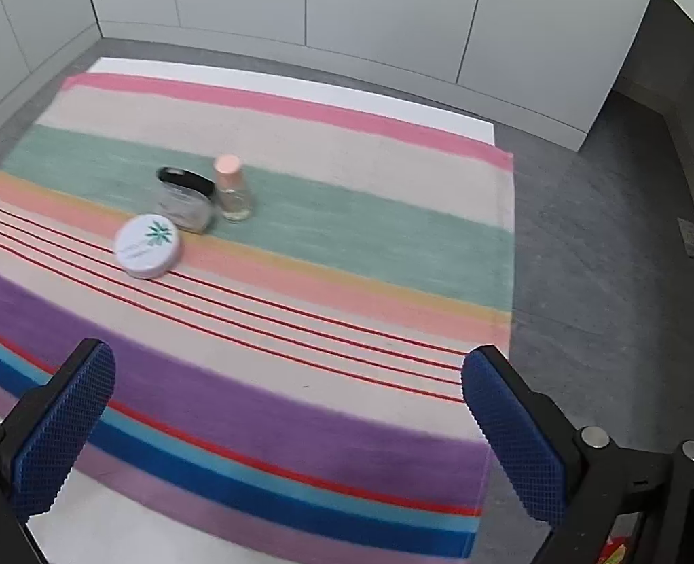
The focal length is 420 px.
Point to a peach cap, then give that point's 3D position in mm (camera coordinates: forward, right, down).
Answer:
[233, 189], at (313, -88, -72)

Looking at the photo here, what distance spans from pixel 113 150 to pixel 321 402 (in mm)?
328

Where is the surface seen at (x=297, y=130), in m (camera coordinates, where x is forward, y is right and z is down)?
(0.407, -0.049, -0.154)

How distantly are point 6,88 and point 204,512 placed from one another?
4.780ft

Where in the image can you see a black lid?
(187, 181)

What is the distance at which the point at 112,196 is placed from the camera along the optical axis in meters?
0.345

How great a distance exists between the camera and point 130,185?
0.353 metres

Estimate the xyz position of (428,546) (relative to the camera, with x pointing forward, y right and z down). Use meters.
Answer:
(0.240, 0.061, 0.181)

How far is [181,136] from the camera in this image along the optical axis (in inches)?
15.31

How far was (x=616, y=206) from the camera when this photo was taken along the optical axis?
3.424ft

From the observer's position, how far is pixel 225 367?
0.941ft

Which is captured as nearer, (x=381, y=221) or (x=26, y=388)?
(x=26, y=388)

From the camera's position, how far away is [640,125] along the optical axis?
1.273 m

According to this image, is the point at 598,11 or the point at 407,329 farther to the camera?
the point at 598,11

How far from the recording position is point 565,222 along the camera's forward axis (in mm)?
992

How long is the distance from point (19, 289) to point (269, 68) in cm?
112.0

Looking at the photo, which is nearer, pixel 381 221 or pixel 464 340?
pixel 464 340

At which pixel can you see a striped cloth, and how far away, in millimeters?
(318, 341), 305 millimeters

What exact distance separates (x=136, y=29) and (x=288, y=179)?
1355mm

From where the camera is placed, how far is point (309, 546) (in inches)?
9.25
